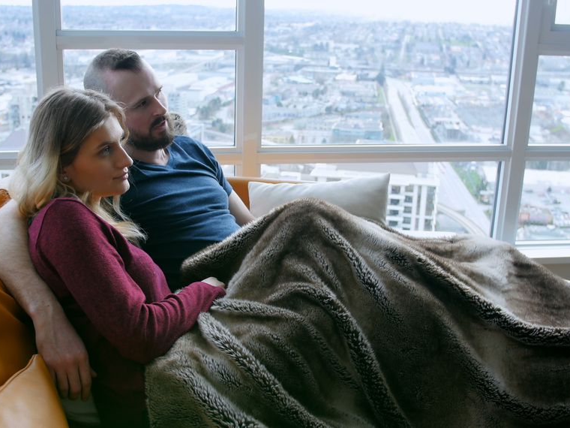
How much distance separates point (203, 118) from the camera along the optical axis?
8.93ft

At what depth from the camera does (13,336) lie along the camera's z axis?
48.1 inches

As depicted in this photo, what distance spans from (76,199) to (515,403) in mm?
992

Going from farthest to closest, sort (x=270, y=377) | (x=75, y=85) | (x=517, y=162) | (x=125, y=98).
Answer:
(x=517, y=162) → (x=75, y=85) → (x=125, y=98) → (x=270, y=377)

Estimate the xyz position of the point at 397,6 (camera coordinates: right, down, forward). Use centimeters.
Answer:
(51, -94, 285)

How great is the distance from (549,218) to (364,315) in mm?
2195

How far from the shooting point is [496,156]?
3.01 m

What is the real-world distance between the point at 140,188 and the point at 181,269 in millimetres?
424

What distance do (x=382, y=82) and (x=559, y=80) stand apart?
870 mm

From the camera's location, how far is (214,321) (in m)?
1.31

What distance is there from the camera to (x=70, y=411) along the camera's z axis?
130cm

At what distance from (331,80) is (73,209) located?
1.82 metres

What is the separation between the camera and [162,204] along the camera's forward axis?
189 cm

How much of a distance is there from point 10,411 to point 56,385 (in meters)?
0.21

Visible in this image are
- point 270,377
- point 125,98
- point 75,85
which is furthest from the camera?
point 75,85

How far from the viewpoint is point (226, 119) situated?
2.73m

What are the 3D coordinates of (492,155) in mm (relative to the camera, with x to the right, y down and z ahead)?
(983, -279, 2999)

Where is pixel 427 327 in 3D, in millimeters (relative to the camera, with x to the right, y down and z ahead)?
(301, 241, 1336)

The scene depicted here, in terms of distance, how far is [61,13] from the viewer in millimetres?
2447

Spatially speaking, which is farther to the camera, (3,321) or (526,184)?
(526,184)

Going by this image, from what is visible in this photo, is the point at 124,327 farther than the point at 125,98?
No

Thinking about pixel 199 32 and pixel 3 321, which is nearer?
pixel 3 321

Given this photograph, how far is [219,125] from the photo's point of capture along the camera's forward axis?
2736 mm
